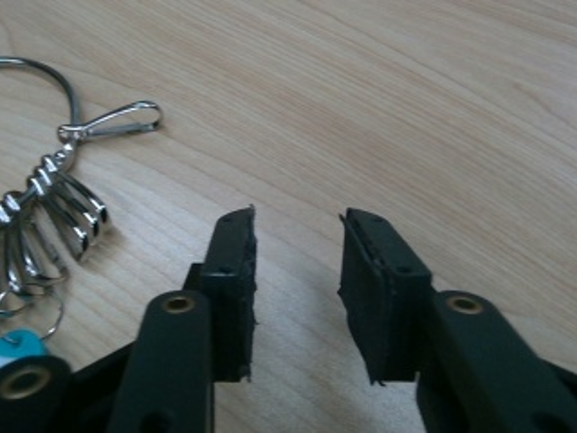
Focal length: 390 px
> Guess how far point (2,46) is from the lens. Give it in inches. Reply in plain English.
The depth of point (2,46) is 6.5 inches.
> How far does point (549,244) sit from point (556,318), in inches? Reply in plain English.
The estimated distance from point (549,244) to point (556,318) is 1.0 inches.
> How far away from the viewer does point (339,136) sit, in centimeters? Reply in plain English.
In camera coordinates, point (339,136) has a depth of 15.3 centimeters.
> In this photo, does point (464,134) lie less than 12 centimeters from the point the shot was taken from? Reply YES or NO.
NO.
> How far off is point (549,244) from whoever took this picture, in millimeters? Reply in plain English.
Point (549,244) sits 136 millimeters from the camera.
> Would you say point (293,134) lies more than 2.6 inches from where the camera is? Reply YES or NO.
YES.
